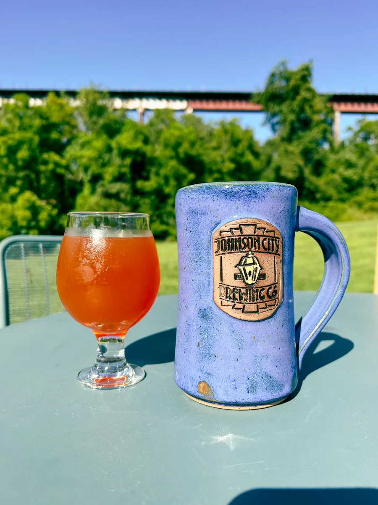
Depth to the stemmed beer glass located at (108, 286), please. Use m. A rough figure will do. around 0.44 m
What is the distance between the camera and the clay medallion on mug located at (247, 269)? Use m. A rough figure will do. around 0.38 m
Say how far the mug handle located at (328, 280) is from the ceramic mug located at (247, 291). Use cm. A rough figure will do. around 8 cm
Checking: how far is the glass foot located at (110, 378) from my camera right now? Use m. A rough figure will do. around 0.44 m
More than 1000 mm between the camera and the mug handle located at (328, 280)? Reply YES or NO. NO
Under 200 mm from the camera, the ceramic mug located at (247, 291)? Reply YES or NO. NO
